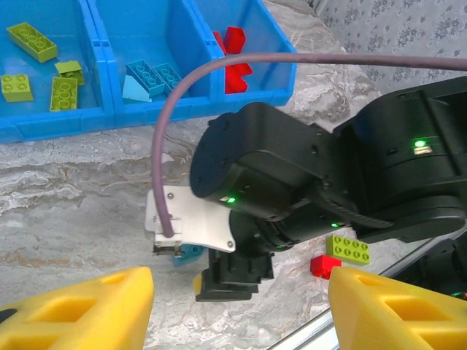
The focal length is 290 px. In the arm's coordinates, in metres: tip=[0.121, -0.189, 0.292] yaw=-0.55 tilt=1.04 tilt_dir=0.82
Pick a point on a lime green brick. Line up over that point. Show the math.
Lime green brick: at (349, 251)
Where the gripper would land: (161, 333)
Offset right in the picture ≈ 0.262 m
Offset up in the picture ≈ 0.115 m
Picture right, in the arm's axes = (cos(yaw), sin(yaw)) = (cos(-0.55), sin(-0.55)) = (0.853, -0.523)
Picture up, in the arm's axes = (-sin(yaw), cos(yaw)) = (0.523, 0.853)
Move = offset right × picture right + offset up × picture up = 0.262 × (0.853, -0.523) + 0.115 × (0.523, 0.853) = (0.284, -0.039) m
Goal = tip + move = (0.121, -0.189) + (0.284, -0.039) = (0.405, -0.228) m
Length of the move = √(0.284² + (-0.039)²) = 0.287 m
Lined up to begin with (within 0.02 m)? 0.287 ≥ 0.02, so no
